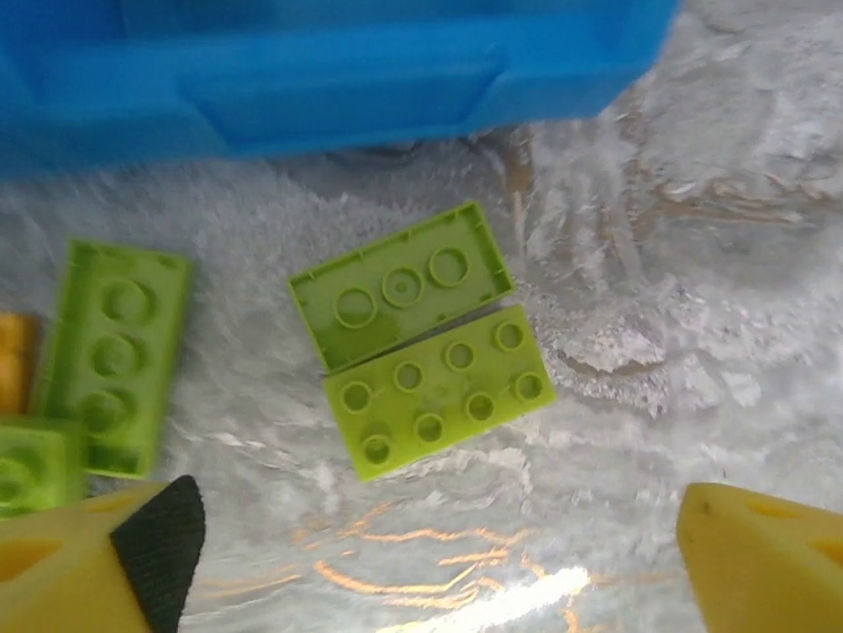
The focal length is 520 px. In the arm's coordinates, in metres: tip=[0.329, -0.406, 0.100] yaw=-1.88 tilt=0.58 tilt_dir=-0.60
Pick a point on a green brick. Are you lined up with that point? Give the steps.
Green brick: pixel (437, 392)
Where the gripper would land: (399, 460)
Error right in the picture ≈ 0.011 m
Error up in the picture ≈ 0.019 m
Picture right, in the arm's axes = (cos(yaw), sin(yaw)) = (cos(-1.88), sin(-1.88)) = (-0.304, -0.953)
Picture up, in the arm's axes = (-sin(yaw), cos(yaw)) = (0.953, -0.304)
Move = error right * picture right + error up * picture up = 0.011 * (-0.304, -0.953) + 0.019 * (0.953, -0.304) = (0.015, -0.016) m
New position = tip + move = (0.329, -0.406) + (0.015, -0.016) = (0.344, -0.422) m
Length of the move = sqrt(0.015^2 + (-0.016)^2) = 0.022 m
Lined up (within 0.02 m)? 0.022 >= 0.02, so no
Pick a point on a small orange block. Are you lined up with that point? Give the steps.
Small orange block: pixel (19, 329)
Where the gripper would land: (399, 460)
Error right in the picture ≈ -0.109 m
Error up in the picture ≈ 0.038 m
Picture right, in the arm's axes = (cos(yaw), sin(yaw)) = (cos(-1.88), sin(-1.88)) = (-0.304, -0.953)
Picture up, in the arm's axes = (-sin(yaw), cos(yaw)) = (0.953, -0.304)
Move = error right * picture right + error up * picture up = -0.109 * (-0.304, -0.953) + 0.038 * (0.953, -0.304) = (0.069, 0.092) m
New position = tip + move = (0.329, -0.406) + (0.069, 0.092) = (0.398, -0.314) m
Length of the move = sqrt(0.069^2 + 0.092^2) = 0.115 m
Lined up (within 0.02 m)? 0.115 >= 0.02, so no
